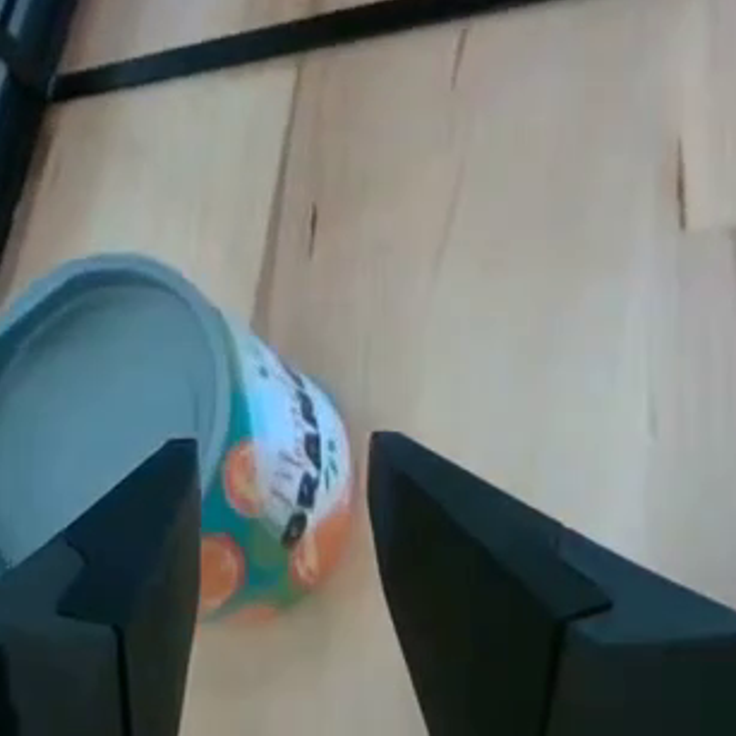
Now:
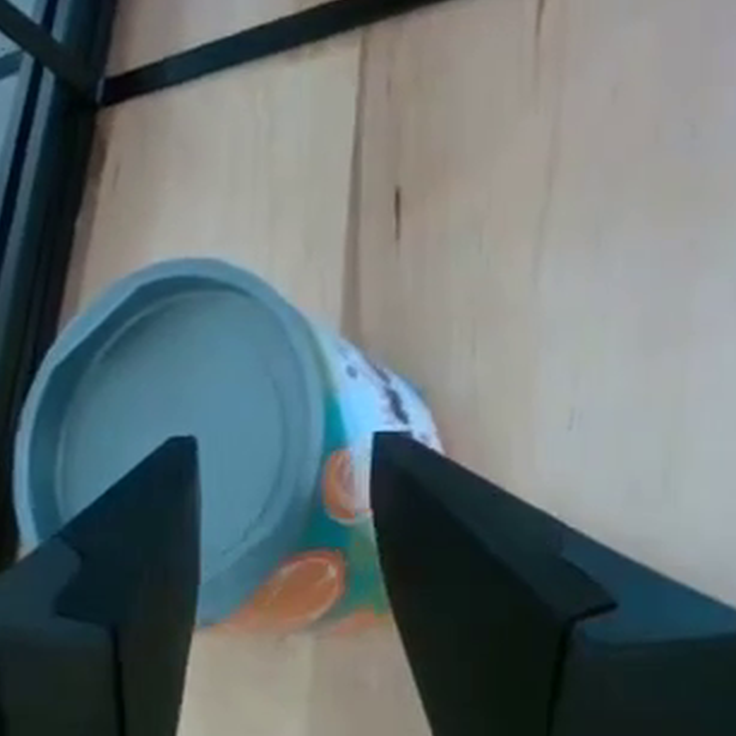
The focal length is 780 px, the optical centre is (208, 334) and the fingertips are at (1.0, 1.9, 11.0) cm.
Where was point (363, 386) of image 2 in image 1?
[274, 387]
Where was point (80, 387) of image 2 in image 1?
[6, 371]
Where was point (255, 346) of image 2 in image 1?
[174, 342]
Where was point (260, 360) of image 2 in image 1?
[177, 356]
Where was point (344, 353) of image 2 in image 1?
[257, 355]
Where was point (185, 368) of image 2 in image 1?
[108, 358]
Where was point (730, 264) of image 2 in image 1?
[594, 303]
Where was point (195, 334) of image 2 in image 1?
[120, 326]
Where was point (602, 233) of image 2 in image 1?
[490, 265]
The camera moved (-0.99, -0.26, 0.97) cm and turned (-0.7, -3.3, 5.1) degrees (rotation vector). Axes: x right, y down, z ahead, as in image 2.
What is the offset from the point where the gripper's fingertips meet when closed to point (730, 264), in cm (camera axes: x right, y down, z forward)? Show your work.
In image 1: (594, 303)
Lens distortion: small
Without the rotation = (594, 303) rotated by (0.7, 3.3, -5.1) degrees = (647, 255)
Disparity in x = 647 - 730 = -83 px
Pixels from centre = 647 - 208 = 439 px
Depth = (focal length * move right - pixels from centre * move ahead) / disparity = (780 * (-0.99) - 439 * 0.97) / (-83) = (-772.2 - 425.83) / (-83) = -1198.03 / (-83) = 14.4 cm
Right of the camera = (x - centre x) * depth / focal length = (730 - 208) * 14.4 / 780 = 9.6 cm
Down from the camera = (y - centre y) * depth / focal length = (264 - 334) * 14.4 / 780 = -1.3 cm
From the fingertips = (right, down, depth) - fingertips = (9.6, -1.3, 14.4) - (1.0, 1.9, 11.0) = (8.6, -3.2, 3.4) cm
Between the fingers? no
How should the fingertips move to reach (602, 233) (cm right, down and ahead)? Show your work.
In image 1: (490, 265)
Lens distortion: small
Without the rotation = (490, 265) rotated by (0.7, 3.3, -5.1) degrees = (534, 226)
Disparity in x = 534 - 602 = -68 px
Pixels from centre = 534 - 208 = 326 px
Depth = (focal length * move right - pixels from centre * move ahead) / disparity = (780 * (-0.99) - 326 * 0.97) / (-68) = (-772.2 - 316.22) / (-68) = -1088.42 / (-68) = 16.0 cm
Right of the camera = (x - centre x) * depth / focal length = (602 - 208) * 16.0 / 780 = 8.1 cm
Down from the camera = (y - centre y) * depth / focal length = (233 - 334) * 16.0 / 780 = -2.1 cm
From the fingertips = (right, down, depth) - fingertips = (8.1, -2.1, 16.0) - (1.0, 1.9, 11.0) = (7.1, -4.0, 5.0) cm
Between the fingers? no
